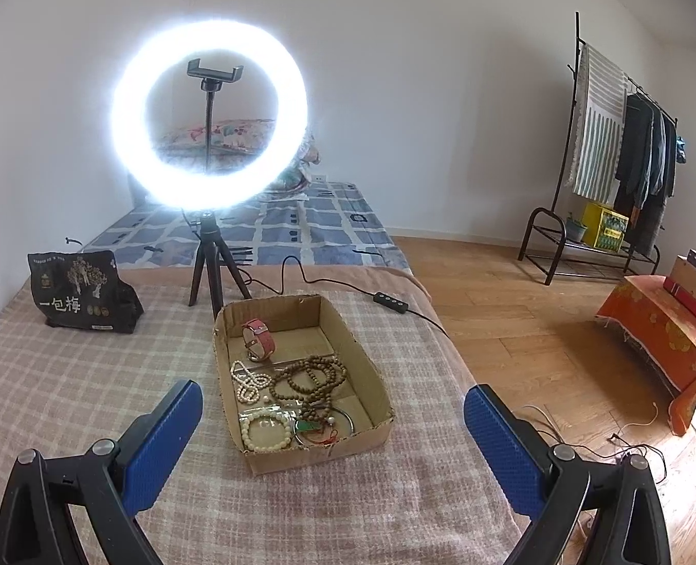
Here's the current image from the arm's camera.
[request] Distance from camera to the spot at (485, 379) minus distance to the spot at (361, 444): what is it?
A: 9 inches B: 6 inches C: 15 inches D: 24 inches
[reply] D
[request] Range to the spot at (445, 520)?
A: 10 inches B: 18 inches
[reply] A
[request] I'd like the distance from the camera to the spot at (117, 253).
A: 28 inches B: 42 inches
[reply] A
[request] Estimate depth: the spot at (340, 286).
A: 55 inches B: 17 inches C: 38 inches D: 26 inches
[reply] D
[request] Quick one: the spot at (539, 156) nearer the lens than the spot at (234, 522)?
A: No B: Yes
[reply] A
